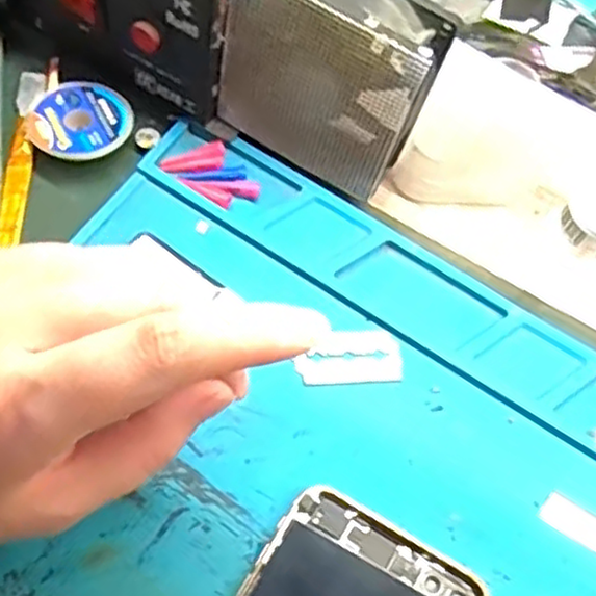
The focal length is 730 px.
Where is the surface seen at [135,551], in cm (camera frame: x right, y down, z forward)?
(-5.8, 9.1, 25.2)

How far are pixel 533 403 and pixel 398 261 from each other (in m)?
0.08

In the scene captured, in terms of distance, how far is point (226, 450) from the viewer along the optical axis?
27.5cm

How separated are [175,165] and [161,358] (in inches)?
6.83

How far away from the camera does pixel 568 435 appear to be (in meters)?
0.30

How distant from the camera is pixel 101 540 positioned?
25.2 centimetres

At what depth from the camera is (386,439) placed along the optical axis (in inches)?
11.29

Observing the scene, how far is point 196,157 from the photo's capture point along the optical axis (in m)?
0.33

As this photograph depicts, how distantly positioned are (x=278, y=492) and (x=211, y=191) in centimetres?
13.5

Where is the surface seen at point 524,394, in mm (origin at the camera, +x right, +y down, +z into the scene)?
(91, 39, 301)

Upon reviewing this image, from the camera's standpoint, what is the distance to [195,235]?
0.32m

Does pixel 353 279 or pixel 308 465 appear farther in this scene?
pixel 353 279

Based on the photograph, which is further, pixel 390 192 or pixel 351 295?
pixel 390 192

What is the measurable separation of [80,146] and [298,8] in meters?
0.11

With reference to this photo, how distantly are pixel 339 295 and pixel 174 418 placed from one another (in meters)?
0.12

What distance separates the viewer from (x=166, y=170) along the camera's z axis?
329mm

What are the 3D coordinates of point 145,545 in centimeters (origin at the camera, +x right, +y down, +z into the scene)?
(-5.5, 8.9, 25.4)

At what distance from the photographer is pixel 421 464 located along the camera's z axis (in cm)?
28.5

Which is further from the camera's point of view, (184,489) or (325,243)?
(325,243)

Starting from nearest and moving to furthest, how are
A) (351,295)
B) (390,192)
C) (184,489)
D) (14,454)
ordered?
(14,454) < (184,489) < (351,295) < (390,192)

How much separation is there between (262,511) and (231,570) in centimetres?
2.5

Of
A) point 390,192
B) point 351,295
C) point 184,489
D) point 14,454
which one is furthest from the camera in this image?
point 390,192

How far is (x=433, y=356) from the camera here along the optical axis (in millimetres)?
305
